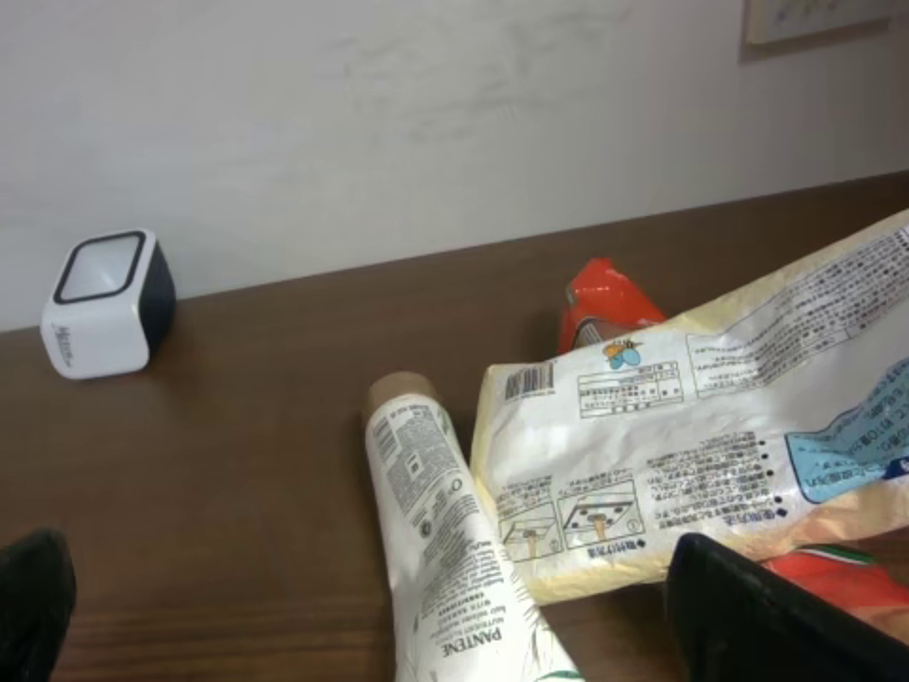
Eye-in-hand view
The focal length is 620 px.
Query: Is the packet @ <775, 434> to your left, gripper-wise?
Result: No
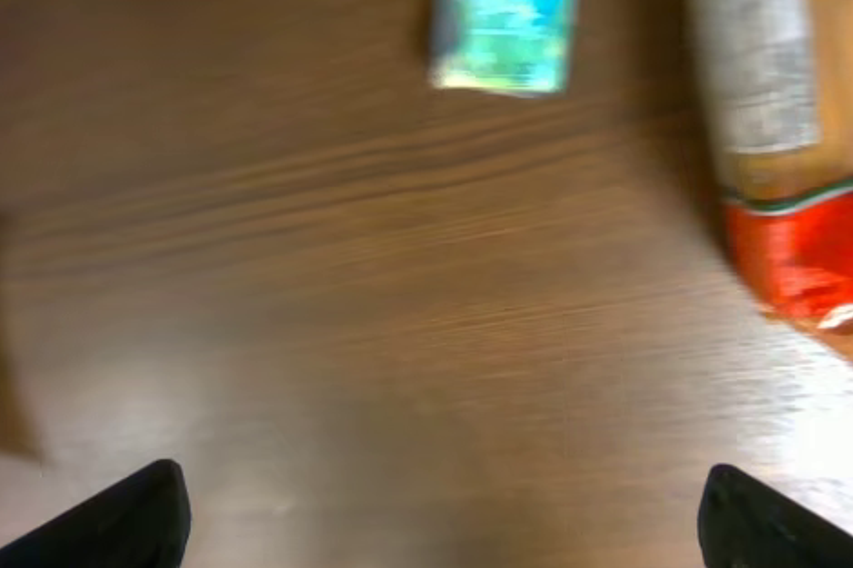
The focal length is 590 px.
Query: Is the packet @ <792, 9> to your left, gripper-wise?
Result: No
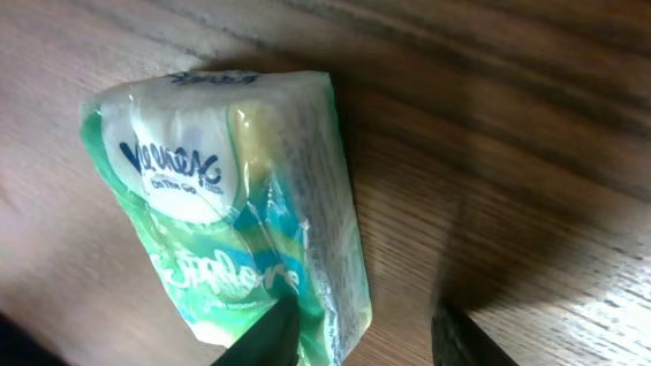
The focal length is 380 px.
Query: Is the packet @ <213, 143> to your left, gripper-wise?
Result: Yes
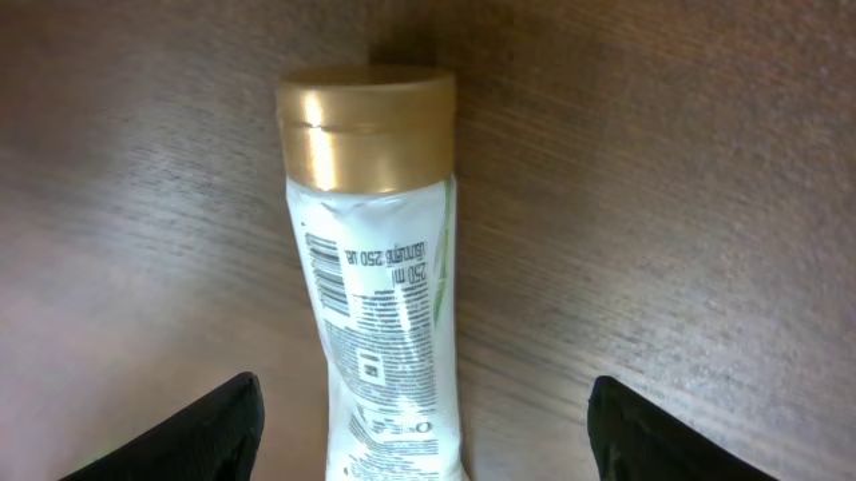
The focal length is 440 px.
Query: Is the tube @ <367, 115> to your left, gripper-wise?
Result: Yes
